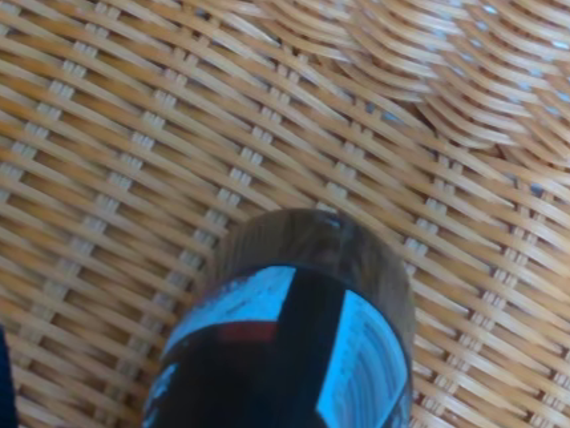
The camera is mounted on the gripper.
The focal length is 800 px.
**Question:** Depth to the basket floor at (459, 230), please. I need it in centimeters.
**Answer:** 18.9 centimeters from the camera.

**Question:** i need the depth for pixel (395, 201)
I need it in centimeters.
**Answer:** Approximately 19.0 centimeters.

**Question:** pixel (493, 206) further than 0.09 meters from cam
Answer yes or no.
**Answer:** Yes.

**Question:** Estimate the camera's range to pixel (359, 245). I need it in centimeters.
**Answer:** It's about 16.1 centimeters away.

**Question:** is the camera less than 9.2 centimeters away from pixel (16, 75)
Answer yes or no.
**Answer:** No.

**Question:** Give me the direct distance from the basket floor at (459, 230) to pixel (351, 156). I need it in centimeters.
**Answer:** Somewhere around 3.1 centimeters.

